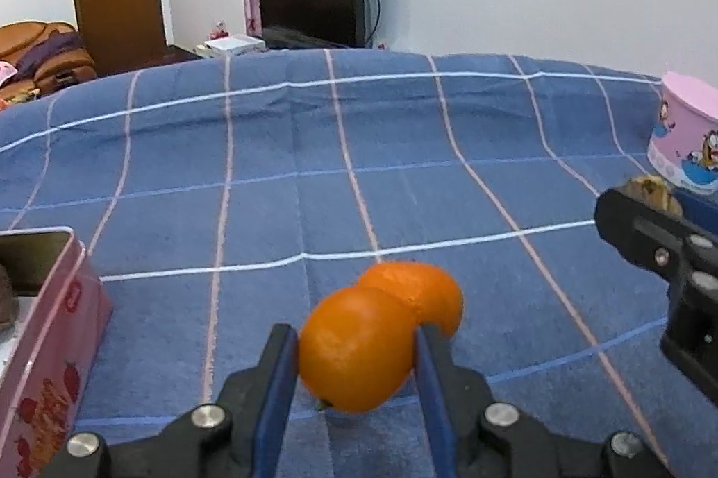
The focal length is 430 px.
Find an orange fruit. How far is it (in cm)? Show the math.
Location: (357, 337)
Endpoints: (322, 400), (391, 296)
Size in the image = sqrt((391 - 322)**2 + (400 - 296)**2) = 125 px
Physical size ~ 3.6 cm
Distance = focal length * physical size / size in the image = 430 * 3.6 / 125 = 12.4 cm
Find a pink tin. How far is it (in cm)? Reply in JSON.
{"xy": [700, 127], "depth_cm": 26.4}
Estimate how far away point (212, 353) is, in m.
0.179
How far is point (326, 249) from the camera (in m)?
0.237
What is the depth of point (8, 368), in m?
0.109
